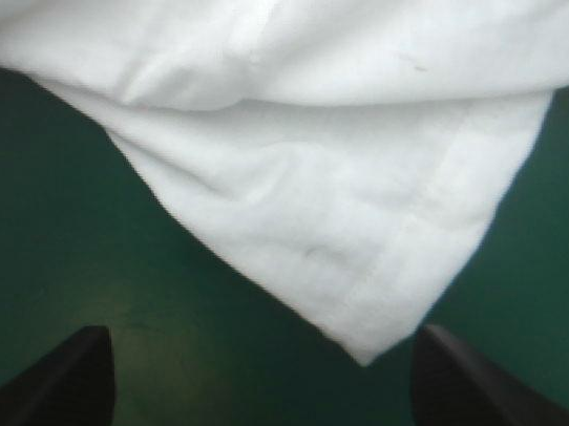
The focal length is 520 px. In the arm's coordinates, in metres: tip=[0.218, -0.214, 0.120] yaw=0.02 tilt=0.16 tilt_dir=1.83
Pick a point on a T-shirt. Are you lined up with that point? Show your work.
T-shirt: at (351, 263)
Spot straight below the gripper: (270, 305)
Error right in the image ≈ 0.022 m
Error up in the image ≈ 0.015 m
Image right, in the arm's axes = (cos(yaw), sin(yaw)) = (cos(0.02), sin(0.02)) = (1.000, 0.020)
Image up, in the arm's axes = (-sin(yaw), cos(yaw)) = (-0.020, 1.000)
Move = error right × image right + error up × image up = 0.022 × (1.000, 0.020) + 0.015 × (-0.020, 1.000) = (0.022, 0.015) m
Target = tip + move = (0.218, -0.214) + (0.022, 0.015) = (0.240, -0.199) m
Distance to move = √(0.022² + 0.015²) = 0.027 m
Lined up (within 0.02 m)? 0.027 ≥ 0.02, so no
